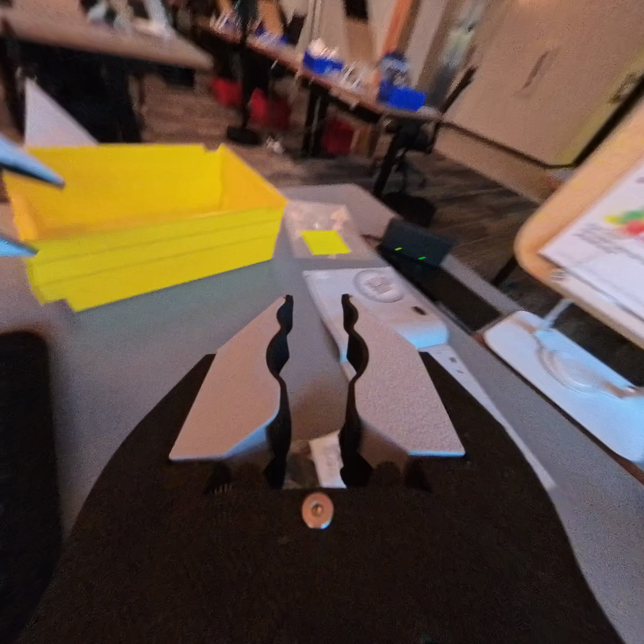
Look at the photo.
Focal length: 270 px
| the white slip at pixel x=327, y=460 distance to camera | 216 mm |
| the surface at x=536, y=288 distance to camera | 2055 mm |
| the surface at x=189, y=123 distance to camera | 2863 mm |
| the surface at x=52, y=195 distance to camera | 373 mm |
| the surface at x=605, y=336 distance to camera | 1811 mm |
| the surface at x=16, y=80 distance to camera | 1137 mm |
